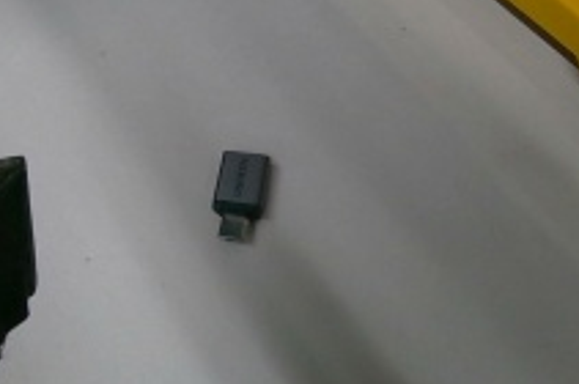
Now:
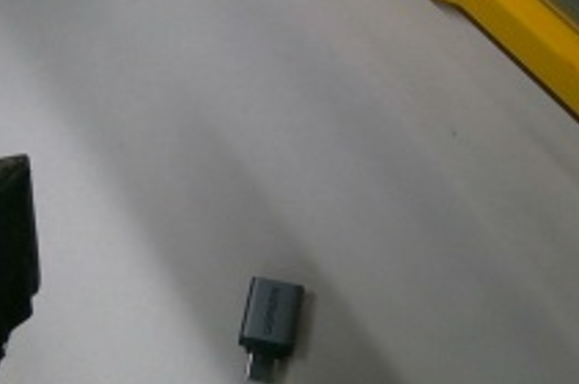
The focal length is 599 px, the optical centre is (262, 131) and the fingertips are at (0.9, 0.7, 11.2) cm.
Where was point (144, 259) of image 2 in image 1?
[124, 148]
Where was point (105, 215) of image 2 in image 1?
[89, 114]
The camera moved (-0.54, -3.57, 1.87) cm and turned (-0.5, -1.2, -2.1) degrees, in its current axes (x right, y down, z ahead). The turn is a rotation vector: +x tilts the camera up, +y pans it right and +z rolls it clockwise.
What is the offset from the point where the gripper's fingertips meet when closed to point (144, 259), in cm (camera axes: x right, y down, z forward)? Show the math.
Same point in image 1: (124, 148)
Lens distortion: small
Corrected for the turn = (124, 148) rotated by (0.5, 1.2, 2.1) degrees = (137, 138)
Disparity in y = 138 - 259 = -121 px
Pixels from centre = 138 - 131 = 7 px
Depth = (focal length * move down - pixels from centre * move ahead) / disparity = (599 * (-3.57) - 7 * 1.87) / (-121) = (-2138.43 - 13.09) / (-121) = -2151.52 / (-121) = 17.8 cm
Right of the camera = (x - centre x) * depth / focal length = (144 - 262) * 17.8 / 599 = -3.5 cm
Down from the camera = (y - centre y) * depth / focal length = (259 - 131) * 17.8 / 599 = 3.8 cm
Offset = (right, down, depth) - fingertips = (-3.5, 3.8, 17.8) - (0.9, 0.7, 11.2) = (-4.4, 3.1, 6.6) cm
Is that point where the fingertips would close? no
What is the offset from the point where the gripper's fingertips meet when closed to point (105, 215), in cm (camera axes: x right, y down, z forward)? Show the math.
Same point in image 1: (89, 114)
Lens distortion: small
Corrected for the turn = (89, 114) rotated by (0.5, 1.2, 2.1) degrees = (103, 103)
Disparity in y = 103 - 215 = -112 px
Pixels from centre = 103 - 131 = -28 px
Depth = (focal length * move down - pixels from centre * move ahead) / disparity = (599 * (-3.57) - (-28) * 1.87) / (-112) = (-2138.43 - (-52.36)) / (-112) = -2086.07 / (-112) = 18.6 cm
Right of the camera = (x - centre x) * depth / focal length = (105 - 262) * 18.6 / 599 = -4.9 cm
Down from the camera = (y - centre y) * depth / focal length = (215 - 131) * 18.6 / 599 = 2.6 cm
Offset = (right, down, depth) - fingertips = (-4.9, 2.6, 18.6) - (0.9, 0.7, 11.2) = (-5.8, 1.9, 7.4) cm
Is that point where the fingertips would close? no
